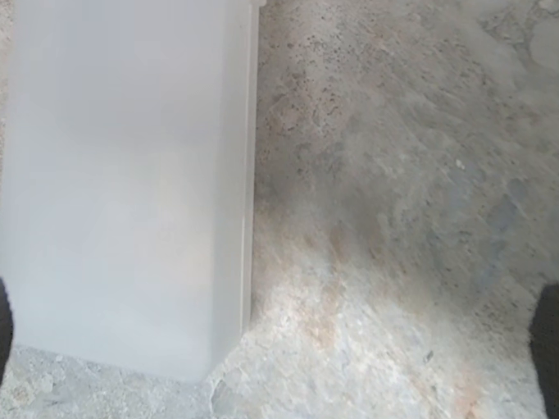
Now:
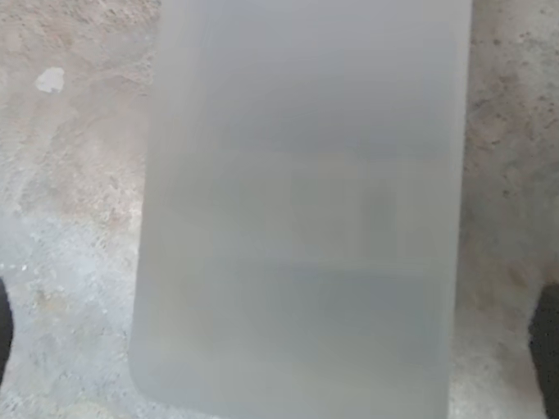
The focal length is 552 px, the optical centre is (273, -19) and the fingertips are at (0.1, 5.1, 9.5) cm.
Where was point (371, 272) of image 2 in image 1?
[168, 238]
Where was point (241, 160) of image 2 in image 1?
[78, 158]
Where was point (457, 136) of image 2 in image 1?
[242, 127]
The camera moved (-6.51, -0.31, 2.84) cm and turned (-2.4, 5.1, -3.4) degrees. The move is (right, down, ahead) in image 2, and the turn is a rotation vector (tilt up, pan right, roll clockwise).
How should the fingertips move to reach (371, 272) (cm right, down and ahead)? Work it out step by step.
Match in image 1: (168, 238)
Lens distortion: small
With the camera's turn undone = (168, 238) rotated by (2.4, -5.1, 3.4) degrees = (104, 208)
Shift in x = 104 - 371 = -267 px
Pixels from centre = 104 - 273 = -169 px
Depth = (focal length · move right - pixels from centre · move ahead) / shift = (552 · (-6.51) - (-169) · 2.84) / (-267) = (-3593.52 - (-479.96)) / (-267) = -3113.56 / (-267) = 11.7 cm
Right of the camera ≈ 2.1 cm
Down from the camera ≈ 5.7 cm
Offset = (right, down, depth) - fingertips = (2.1, 5.7, 11.7) - (0.1, 5.1, 9.5) = (2.0, 0.6, 2.2) cm
Between the fingers? no
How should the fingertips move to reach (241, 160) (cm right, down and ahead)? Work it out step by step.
Match in image 1: (78, 158)
Lens distortion: small
With the camera's turn undone = (78, 158) rotated by (2.4, -5.1, 3.4) degrees = (14, 125)
Shift in x = 14 - 241 = -227 px
Pixels from centre = 14 - 273 = -259 px
Depth = (focal length · move right - pixels from centre · move ahead) / shift = (552 · (-6.51) - (-259) · 2.84) / (-227) = (-3593.52 - (-735.56)) / (-227) = -2857.96 / (-227) = 12.6 cm
Right of the camera ≈ -0.7 cm
Down from the camera ≈ 3.8 cm
Offset = (right, down, depth) - fingertips = (-0.7, 3.8, 12.6) - (0.1, 5.1, 9.5) = (-0.8, -1.3, 3.1) cm
Between the fingers? no
